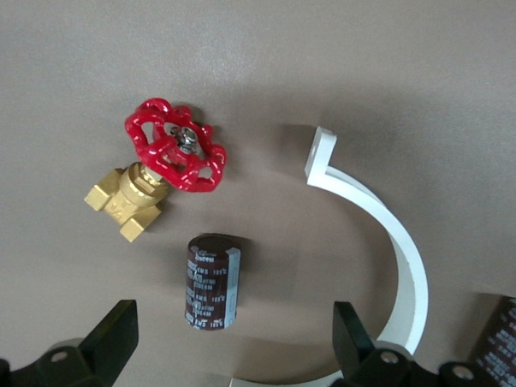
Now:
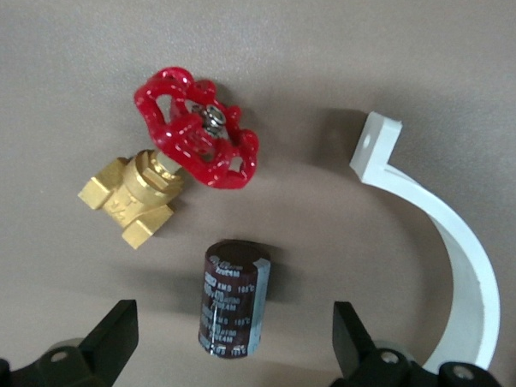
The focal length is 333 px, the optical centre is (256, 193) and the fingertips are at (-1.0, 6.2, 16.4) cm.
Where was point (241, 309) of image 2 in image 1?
[217, 288]
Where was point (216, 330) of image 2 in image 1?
[197, 307]
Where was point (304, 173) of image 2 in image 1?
[267, 177]
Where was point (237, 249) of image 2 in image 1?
[213, 241]
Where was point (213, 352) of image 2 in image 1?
[196, 325]
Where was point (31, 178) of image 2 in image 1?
[45, 186]
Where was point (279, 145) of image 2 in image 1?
[246, 155]
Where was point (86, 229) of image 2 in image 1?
[91, 227]
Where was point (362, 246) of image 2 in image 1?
[319, 236]
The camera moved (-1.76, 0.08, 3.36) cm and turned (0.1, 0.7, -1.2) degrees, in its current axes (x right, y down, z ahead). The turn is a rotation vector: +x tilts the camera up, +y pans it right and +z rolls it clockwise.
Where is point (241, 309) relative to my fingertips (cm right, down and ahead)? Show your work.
In image 1: (217, 288)
Lens distortion: small
Corrected for the turn = (217, 288) rotated by (-0.1, -0.7, 1.2) degrees = (211, 288)
Shift in x = 211 - 241 = -30 px
Pixels from centre = 211 - 256 = -45 px
Depth = (focal length * move right - pixels from centre * move ahead) / shift = (333 * (-1.76) - (-45) * 3.36) / (-30) = (-586.08 - (-151.2)) / (-30) = -434.88 / (-30) = 14.5 cm
Right of the camera = (x - centre x) * depth / focal length = (241 - 256) * 14.5 / 333 = -0.7 cm
Down from the camera = (y - centre y) * depth / focal length = (309 - 193) * 14.5 / 333 = 5.1 cm
From the fingertips = (right, down, depth) - fingertips = (-0.7, 5.1, 14.5) - (-1.0, 6.2, 16.4) = (0.3, -1.1, -1.9) cm
Would the fingertips close on that exact spot? maybe
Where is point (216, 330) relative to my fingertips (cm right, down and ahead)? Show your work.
In image 1: (197, 307)
Lens distortion: small
Corrected for the turn = (197, 307) rotated by (-0.1, -0.7, 1.2) degrees = (190, 307)
Shift in x = 190 - 216 = -26 px
Pixels from centre = 190 - 256 = -66 px
Depth = (focal length * move right - pixels from centre * move ahead) / shift = (333 * (-1.76) - (-66) * 3.36) / (-26) = (-586.08 - (-221.76)) / (-26) = -364.32 / (-26) = 14.0 cm
Right of the camera = (x - centre x) * depth / focal length = (216 - 256) * 14.0 / 333 = -1.7 cm
Down from the camera = (y - centre y) * depth / focal length = (330 - 193) * 14.0 / 333 = 5.8 cm
From the fingertips = (right, down, depth) - fingertips = (-1.7, 5.8, 14.0) - (-1.0, 6.2, 16.4) = (-0.7, -0.4, -2.4) cm
Would the fingertips close on that exact spot? yes
